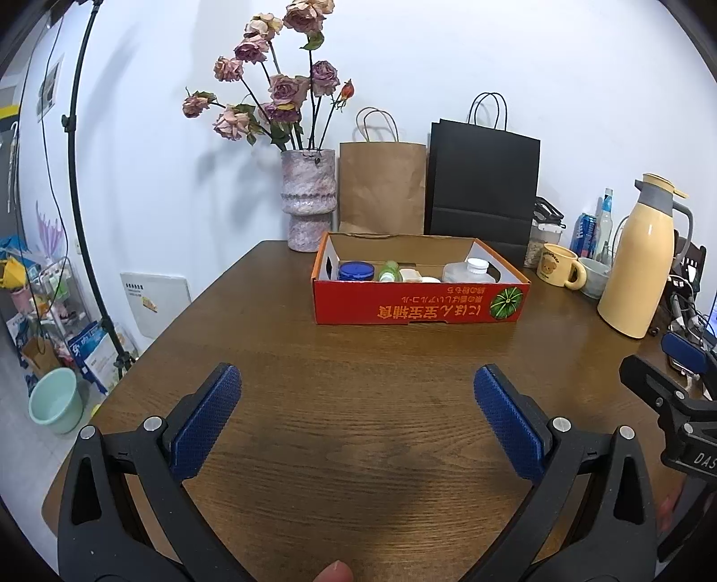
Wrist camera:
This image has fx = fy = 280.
Q: Compute the depth difference, the spot at column 423, row 470 minus the spot at column 307, row 513. (in mm) Reply in plain English.
A: Roughly 37mm farther from the camera.
Q: Depth reading at the spot at column 409, row 414? (in mm) Reply in plain English.
A: That's 245mm.
Q: how far between the spot at column 423, row 470 and the spot at column 376, row 330
(in mm) Reply in plain English.
A: It's about 210mm.
